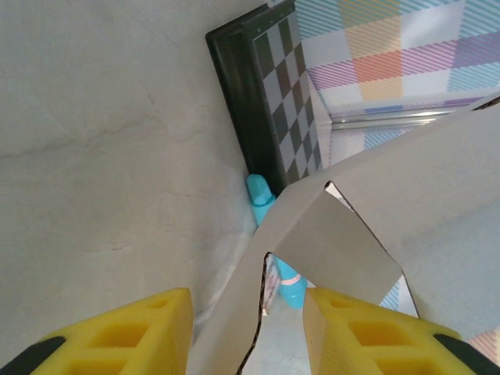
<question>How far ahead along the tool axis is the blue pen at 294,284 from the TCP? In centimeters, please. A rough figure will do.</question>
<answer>27 centimeters</answer>
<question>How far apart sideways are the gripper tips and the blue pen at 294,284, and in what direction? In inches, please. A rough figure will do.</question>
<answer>3 inches right</answer>
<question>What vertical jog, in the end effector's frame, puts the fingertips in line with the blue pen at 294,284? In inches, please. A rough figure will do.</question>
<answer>10 inches down</answer>
